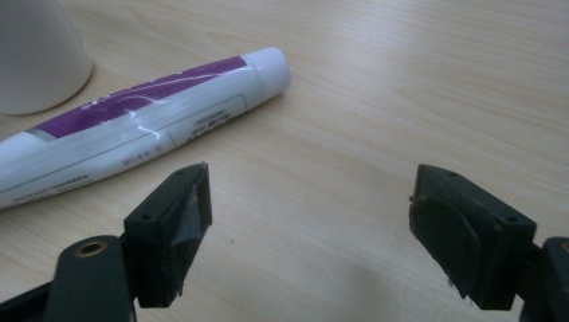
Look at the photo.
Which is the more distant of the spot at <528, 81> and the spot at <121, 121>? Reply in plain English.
The more distant is the spot at <528, 81>.
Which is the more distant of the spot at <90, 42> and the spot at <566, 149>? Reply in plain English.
The more distant is the spot at <90, 42>.
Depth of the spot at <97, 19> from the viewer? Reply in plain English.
Estimated at 23.6 centimetres.
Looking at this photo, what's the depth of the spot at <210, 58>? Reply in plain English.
Close to 20.8 centimetres.
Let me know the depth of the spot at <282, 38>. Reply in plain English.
I'd estimate 22.2 centimetres.
